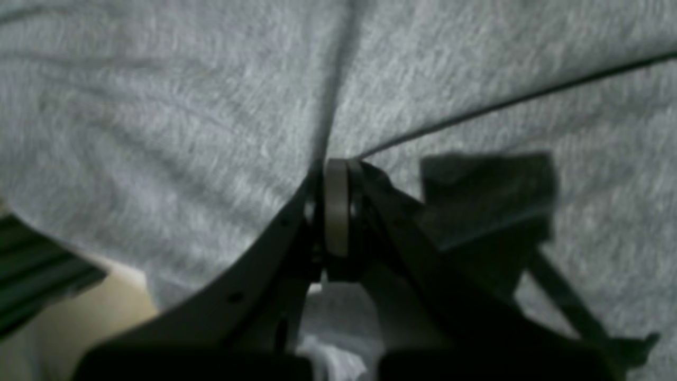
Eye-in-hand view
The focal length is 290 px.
Input: Is the surface at (263, 273) less than 2.9 cm out from the lens?
[a] No
[b] Yes
Output: [a] No
Input: How far from the surface at (563, 298) is the surface at (525, 131)?
[a] 7 cm
[b] 10 cm
[c] 3 cm
[d] 5 cm
Output: [a] 7 cm
Input: When you look at this picture and think about how far things are from the camera, which would you say is nearer, the surface at (640, 125) or the surface at (563, 298)?
[a] the surface at (563, 298)
[b] the surface at (640, 125)
Output: [b] the surface at (640, 125)
Input: I'd like the distance from the camera to the surface at (525, 131).
[a] 11 cm
[b] 3 cm
[c] 2 cm
[d] 6 cm
Output: [a] 11 cm
Input: In this picture, how far from the camera is the surface at (483, 157)?
[a] 21 cm
[b] 67 cm
[c] 37 cm
[d] 11 cm
Output: [d] 11 cm
Input: Depth of the surface at (418, 113) from the viewer?
[a] 11 cm
[b] 6 cm
Output: [a] 11 cm
